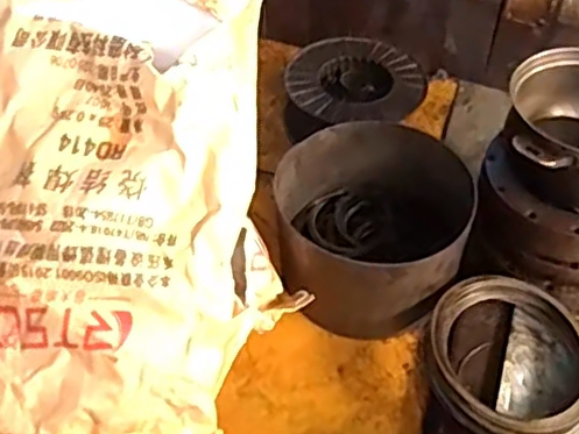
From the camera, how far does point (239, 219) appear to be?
0.83 metres

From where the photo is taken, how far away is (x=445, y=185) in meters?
1.00

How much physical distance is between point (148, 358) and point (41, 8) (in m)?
0.45

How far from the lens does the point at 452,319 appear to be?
90.7 centimetres

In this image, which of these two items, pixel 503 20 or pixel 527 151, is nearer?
pixel 527 151

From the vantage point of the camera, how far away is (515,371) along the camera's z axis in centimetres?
88.1

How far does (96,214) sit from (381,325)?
37.8cm

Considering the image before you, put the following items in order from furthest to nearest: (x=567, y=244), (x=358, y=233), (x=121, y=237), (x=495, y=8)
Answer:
(x=495, y=8)
(x=358, y=233)
(x=567, y=244)
(x=121, y=237)

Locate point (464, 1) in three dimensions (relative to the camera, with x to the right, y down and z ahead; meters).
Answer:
(0.299, -0.368, 1.165)

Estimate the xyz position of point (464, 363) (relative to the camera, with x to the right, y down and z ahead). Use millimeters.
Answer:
(220, 183, 901)

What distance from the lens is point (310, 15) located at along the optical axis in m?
1.25

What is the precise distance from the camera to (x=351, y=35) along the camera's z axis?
1.25 meters

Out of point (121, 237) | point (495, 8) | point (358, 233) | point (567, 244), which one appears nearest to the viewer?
point (121, 237)

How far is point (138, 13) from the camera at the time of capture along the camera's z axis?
91.2 centimetres

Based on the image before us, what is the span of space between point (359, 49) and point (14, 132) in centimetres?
59.2

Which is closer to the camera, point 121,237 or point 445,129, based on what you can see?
point 121,237

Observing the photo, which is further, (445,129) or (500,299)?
(445,129)

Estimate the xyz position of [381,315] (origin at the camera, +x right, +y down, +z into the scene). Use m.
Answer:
(0.116, 0.122, 0.898)

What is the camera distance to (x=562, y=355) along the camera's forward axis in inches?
35.32

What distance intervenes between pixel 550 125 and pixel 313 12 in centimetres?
48.1

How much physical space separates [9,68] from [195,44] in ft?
0.71

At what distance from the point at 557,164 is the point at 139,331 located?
0.51m

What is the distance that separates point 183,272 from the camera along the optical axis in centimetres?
78.2
